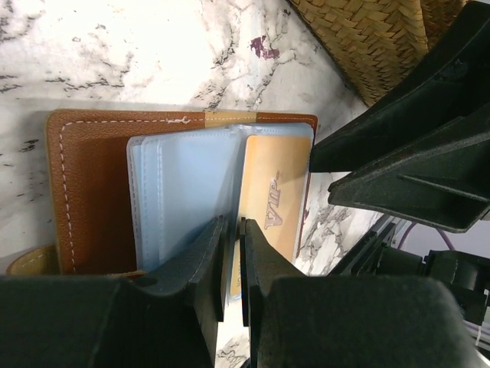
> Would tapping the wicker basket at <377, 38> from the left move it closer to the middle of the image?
No
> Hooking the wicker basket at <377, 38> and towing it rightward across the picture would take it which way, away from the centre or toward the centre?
Away from the centre
